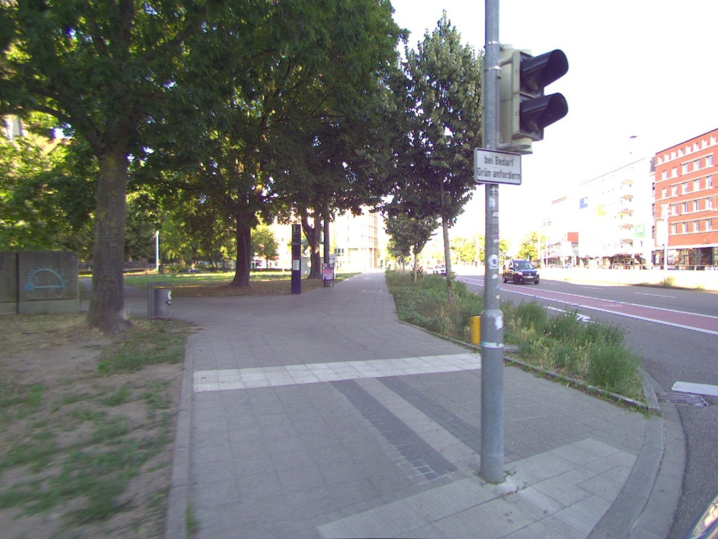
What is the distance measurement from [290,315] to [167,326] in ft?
9.62

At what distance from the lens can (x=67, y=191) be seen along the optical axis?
1318 centimetres

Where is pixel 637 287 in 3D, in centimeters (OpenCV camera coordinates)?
(1458, 89, 2270)

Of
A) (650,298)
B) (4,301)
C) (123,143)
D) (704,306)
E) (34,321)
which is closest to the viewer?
(123,143)

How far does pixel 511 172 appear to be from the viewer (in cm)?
305

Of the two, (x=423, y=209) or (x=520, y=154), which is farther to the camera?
(x=423, y=209)

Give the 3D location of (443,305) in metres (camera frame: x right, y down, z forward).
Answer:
(2.20, 0.89, 11.41)

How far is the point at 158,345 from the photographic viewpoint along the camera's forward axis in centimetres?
710

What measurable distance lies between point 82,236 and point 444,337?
4658cm

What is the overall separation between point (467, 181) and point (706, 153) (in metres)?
74.7

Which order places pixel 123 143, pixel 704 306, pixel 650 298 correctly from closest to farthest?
pixel 123 143 < pixel 704 306 < pixel 650 298

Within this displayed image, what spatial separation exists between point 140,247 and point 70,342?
5094 centimetres

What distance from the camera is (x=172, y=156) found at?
846 cm

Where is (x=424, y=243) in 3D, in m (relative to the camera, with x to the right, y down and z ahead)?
(3.83, -1.46, 25.54)

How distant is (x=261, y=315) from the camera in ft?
36.4

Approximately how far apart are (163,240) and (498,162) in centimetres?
6721

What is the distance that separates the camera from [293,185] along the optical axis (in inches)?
522

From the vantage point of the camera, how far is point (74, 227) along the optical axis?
44216mm

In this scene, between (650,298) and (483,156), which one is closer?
(483,156)

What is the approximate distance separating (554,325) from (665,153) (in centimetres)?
8469

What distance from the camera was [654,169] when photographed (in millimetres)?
77413

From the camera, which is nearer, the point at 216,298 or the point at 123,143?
the point at 123,143

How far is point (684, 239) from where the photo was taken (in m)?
69.9
